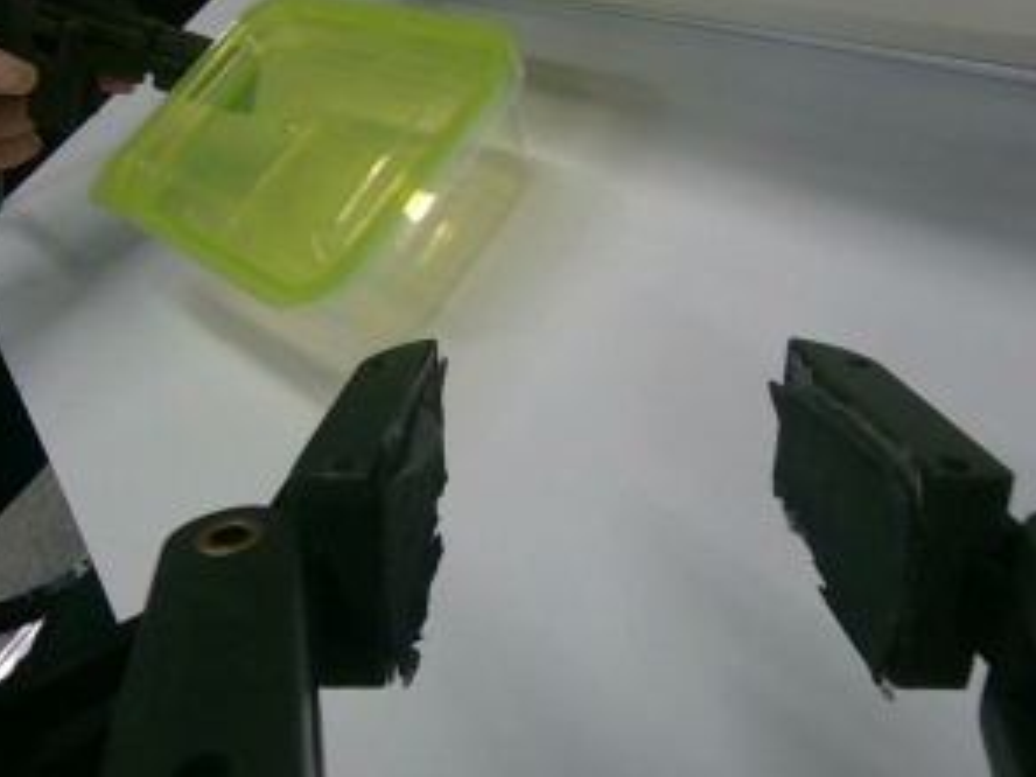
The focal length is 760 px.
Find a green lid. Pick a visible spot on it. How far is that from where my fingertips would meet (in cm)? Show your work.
Where the fingertips would meet: pixel (608, 400), depth ≈ 11.2 cm
Green lid: pixel (278, 159), depth ≈ 25.5 cm
Forward = object depth − fingertip depth = 25.5 − 11.2 = 14.3 cm
Right of the fingertips ≈ -10.0 cm
Down from the fingertips ≈ -7.3 cm
Straight-line distance = √(forward² + right² + down²) = √(14.3² + (-10.0)² + (-7.3)²) = 18.9 cm
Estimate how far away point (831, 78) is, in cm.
22.7
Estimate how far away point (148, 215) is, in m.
0.256
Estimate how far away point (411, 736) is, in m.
0.183
